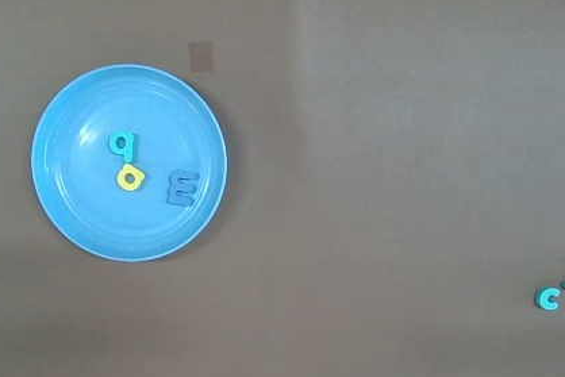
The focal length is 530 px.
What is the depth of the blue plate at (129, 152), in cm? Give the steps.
Physical span ≈ 19.9 cm
Edges: (129, 65), (129, 261)
Span in pixels = 261 − 65 = 196 px
Depth = focal length × physical span / span in pixels = 530 × 19.9 / 196 = 53.8 cm
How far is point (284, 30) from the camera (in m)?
0.536
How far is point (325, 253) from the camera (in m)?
0.569
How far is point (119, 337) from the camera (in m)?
0.582
